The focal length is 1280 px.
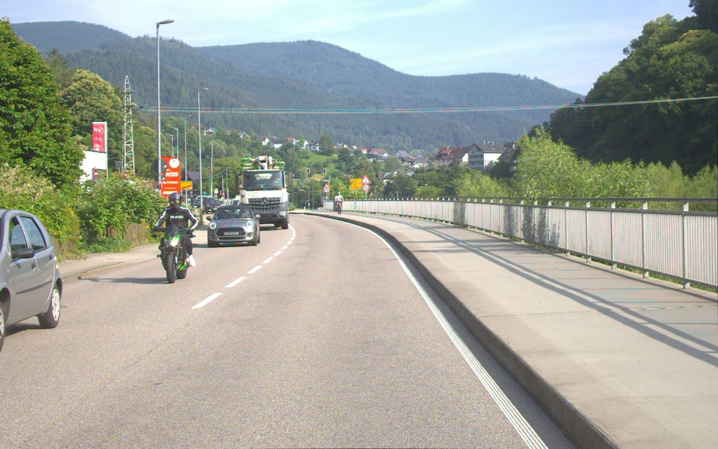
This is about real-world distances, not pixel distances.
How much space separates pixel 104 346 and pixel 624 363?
5816 mm

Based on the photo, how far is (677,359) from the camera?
33.8 ft

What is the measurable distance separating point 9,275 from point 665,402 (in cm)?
761

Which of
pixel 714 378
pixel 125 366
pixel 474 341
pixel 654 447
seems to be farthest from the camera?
pixel 474 341

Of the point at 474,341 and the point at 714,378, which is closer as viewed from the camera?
the point at 714,378

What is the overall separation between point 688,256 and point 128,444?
10924mm

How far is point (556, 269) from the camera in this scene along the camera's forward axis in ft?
72.1

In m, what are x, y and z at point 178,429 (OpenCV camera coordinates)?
(-1.18, 1.38, 8.49)

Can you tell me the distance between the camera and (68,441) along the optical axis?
8164 mm

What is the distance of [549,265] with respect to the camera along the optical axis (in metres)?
23.0

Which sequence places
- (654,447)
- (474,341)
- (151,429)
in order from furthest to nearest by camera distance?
(474,341) → (151,429) → (654,447)

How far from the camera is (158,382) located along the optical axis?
10669mm

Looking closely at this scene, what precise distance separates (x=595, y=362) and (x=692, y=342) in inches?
59.6

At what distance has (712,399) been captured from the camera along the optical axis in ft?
27.5

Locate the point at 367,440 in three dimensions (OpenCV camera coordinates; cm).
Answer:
(7, 140, 817)

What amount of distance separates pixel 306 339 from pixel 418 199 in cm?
6074

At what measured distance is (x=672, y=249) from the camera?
1817cm

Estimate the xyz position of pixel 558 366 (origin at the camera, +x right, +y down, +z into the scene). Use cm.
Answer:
(160, 115, 1013)

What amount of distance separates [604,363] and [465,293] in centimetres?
753

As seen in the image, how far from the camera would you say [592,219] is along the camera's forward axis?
81.2 feet

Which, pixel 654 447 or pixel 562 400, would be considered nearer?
pixel 654 447

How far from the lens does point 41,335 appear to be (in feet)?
48.0

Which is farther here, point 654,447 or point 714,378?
point 714,378
